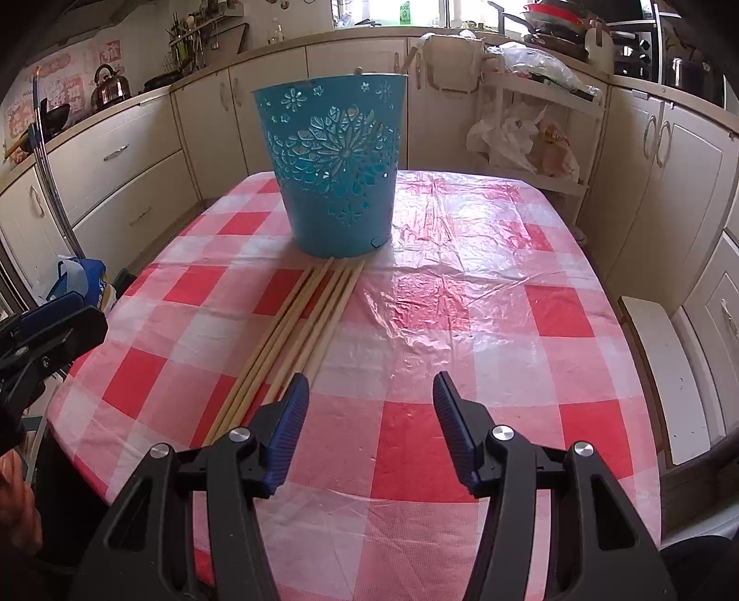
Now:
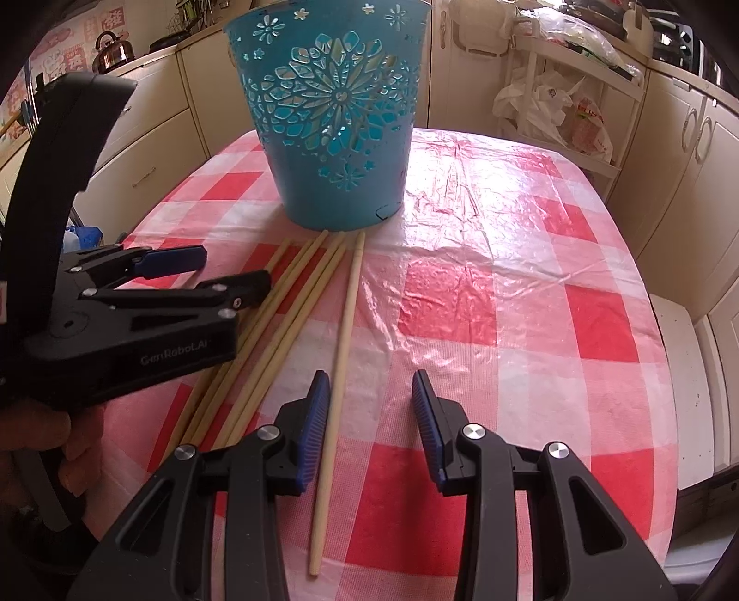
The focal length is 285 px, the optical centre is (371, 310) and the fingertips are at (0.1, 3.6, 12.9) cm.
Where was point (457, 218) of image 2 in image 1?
[434, 243]
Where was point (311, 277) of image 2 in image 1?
[325, 292]
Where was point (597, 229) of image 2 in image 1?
[554, 240]
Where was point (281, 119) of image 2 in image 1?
[300, 170]
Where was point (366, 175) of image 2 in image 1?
[363, 212]
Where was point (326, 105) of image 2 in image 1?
[335, 160]
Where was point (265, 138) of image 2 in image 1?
[285, 184]
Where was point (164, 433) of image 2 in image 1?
[209, 412]
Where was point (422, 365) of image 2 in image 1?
[416, 347]
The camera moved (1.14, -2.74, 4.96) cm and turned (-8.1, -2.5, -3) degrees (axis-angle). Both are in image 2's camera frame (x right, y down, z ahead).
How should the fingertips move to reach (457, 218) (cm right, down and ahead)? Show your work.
Match in image 1: (434, 243)
Lens distortion: too large to triangulate
Depth ≈ 20.4 cm
Right of the camera ≈ 6.6 cm
Down from the camera ≈ -7.0 cm
Offset = (right, down, depth) - fingertips = (6.6, -7.0, 20.4) - (0.1, 3.6, 12.9) = (6.5, -10.6, 7.5) cm
If I closed now, would that point be between the fingertips? no
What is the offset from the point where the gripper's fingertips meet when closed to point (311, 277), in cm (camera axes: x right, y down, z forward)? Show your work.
Match in image 1: (325, 292)
Lens distortion: small
With the camera's turn undone = (325, 292) rotated by (8.1, 2.5, 3) degrees = (339, 249)
Parallax in x = 339 - 311 = 28 px
Pixels from centre = 339 - 371 = -32 px
Depth = (focal length · move right - pixels from centre · move ahead) / parallax = (285 · 1.14 - (-32) · 4.96) / 28 = (324.9 - (-158.72)) / 28 = 483.62 / 28 = 17.3 cm
Right of the camera = (x - centre x) · depth / focal length = (311 - 371) · 17.3 / 285 = -3.6 cm
Down from the camera = (y - centre y) · depth / focal length = (277 - 310) · 17.3 / 285 = -2.0 cm
Offset = (right, down, depth) - fingertips = (-3.6, -2.0, 17.3) - (0.1, 3.6, 12.9) = (-3.7, -5.6, 4.4) cm
If I closed now, would that point be between the fingertips? no
